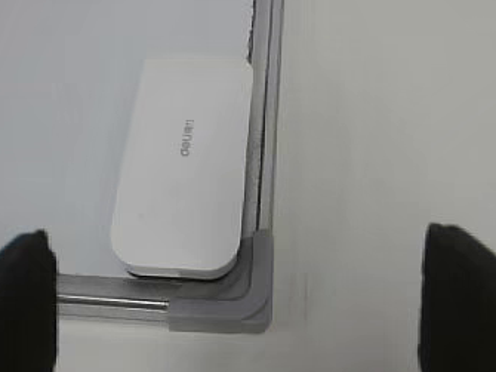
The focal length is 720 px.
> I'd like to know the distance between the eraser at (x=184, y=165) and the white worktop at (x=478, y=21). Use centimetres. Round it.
22cm
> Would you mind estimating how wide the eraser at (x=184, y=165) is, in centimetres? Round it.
7cm
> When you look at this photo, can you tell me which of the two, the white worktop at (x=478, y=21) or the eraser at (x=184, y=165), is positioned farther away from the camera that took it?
the white worktop
